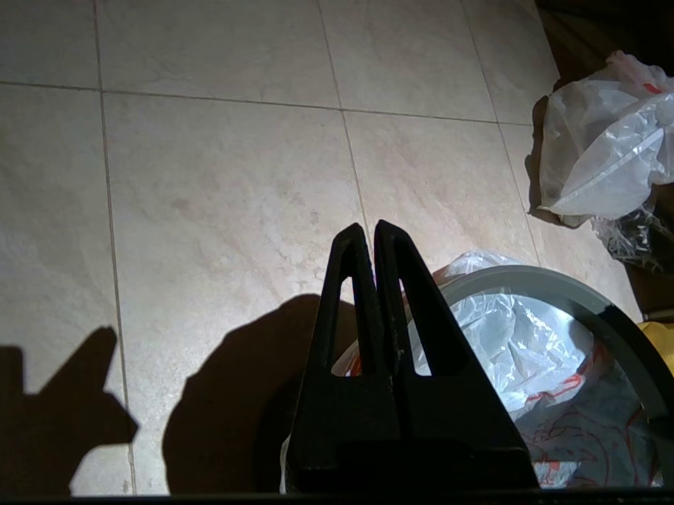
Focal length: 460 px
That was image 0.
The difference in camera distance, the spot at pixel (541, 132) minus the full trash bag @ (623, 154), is 19.4 centimeters.
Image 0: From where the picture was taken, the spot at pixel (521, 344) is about 26.7 centimeters away.
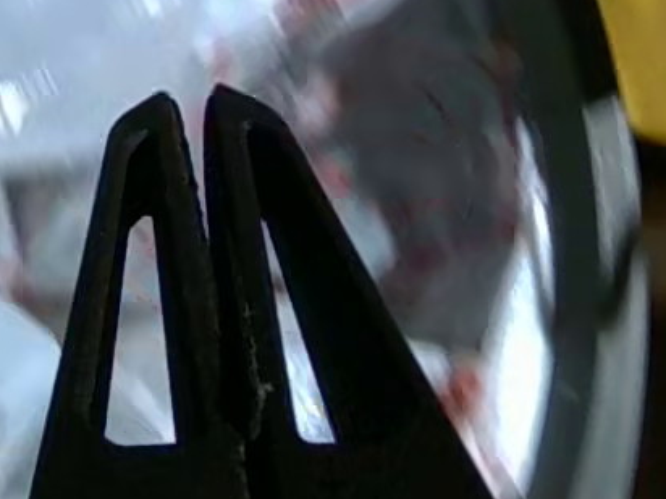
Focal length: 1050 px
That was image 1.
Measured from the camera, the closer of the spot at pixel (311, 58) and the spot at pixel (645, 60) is the spot at pixel (311, 58).
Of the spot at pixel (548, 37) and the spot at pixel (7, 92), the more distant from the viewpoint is the spot at pixel (548, 37).
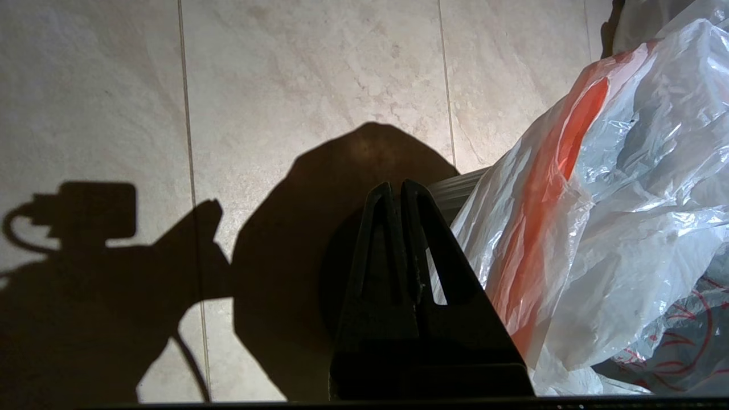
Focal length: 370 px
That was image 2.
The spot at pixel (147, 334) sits 31.8 centimeters from the camera.
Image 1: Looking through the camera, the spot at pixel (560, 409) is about 31.0 centimeters away.
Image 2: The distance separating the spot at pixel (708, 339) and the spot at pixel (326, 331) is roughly 30.8 centimeters.
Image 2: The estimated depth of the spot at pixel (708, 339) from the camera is 24.7 centimeters.
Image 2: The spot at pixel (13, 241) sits 28.5 centimeters from the camera.
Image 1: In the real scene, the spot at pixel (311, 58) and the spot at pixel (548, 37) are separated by 9.2 centimeters, point to point.
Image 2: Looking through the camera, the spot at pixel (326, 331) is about 38.7 centimeters away.
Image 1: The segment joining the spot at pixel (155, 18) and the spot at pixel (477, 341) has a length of 14.4 centimeters.
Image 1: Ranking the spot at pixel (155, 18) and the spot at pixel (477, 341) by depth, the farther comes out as the spot at pixel (477, 341).
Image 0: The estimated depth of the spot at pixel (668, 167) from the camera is 63.5 centimeters.
